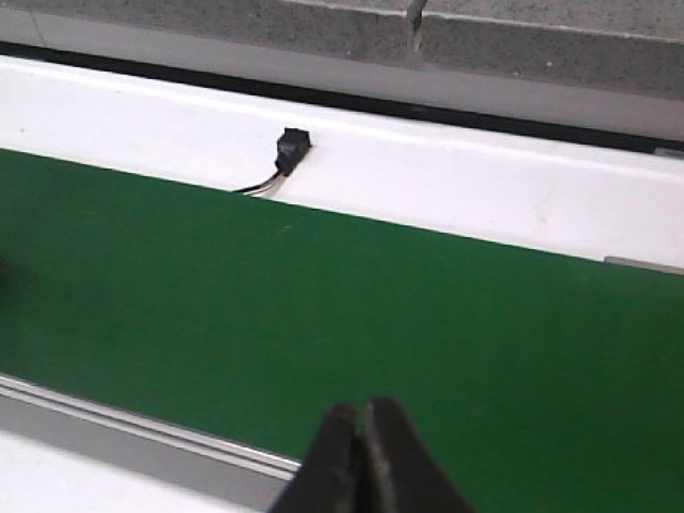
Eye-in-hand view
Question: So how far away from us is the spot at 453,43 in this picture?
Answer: 50.6 cm

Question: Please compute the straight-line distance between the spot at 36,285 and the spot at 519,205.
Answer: 30.7 cm

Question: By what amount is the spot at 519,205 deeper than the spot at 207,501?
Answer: 11.7 cm

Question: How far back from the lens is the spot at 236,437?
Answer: 32.6 cm

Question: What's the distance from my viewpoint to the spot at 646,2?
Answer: 48.0 cm

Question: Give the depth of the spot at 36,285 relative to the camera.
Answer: 40.2 cm

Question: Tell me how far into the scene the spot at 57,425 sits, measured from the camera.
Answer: 42.3 cm

